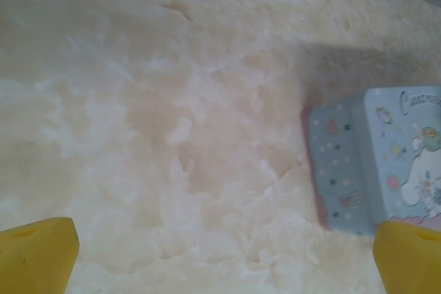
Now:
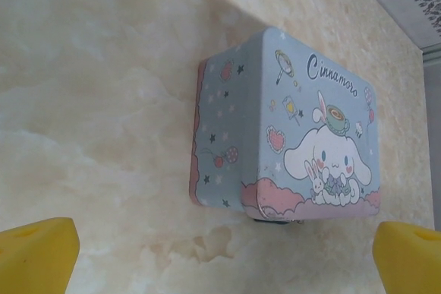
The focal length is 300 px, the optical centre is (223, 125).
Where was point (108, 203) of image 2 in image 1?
out of view
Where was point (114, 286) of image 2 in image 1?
out of view
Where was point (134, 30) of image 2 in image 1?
hidden
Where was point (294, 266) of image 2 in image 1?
out of view
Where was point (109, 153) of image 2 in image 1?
out of view
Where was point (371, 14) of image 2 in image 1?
[384, 9]
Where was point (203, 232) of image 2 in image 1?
out of view
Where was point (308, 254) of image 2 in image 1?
out of view
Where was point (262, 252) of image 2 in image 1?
out of view
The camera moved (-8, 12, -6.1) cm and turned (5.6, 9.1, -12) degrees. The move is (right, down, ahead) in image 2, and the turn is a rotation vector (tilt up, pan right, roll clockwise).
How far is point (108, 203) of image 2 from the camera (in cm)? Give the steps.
In image 1: out of view, so can't triangulate
Depth ~ 19.2 cm
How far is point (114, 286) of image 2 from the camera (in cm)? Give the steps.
In image 1: out of view, so can't triangulate
Depth ~ 18.7 cm
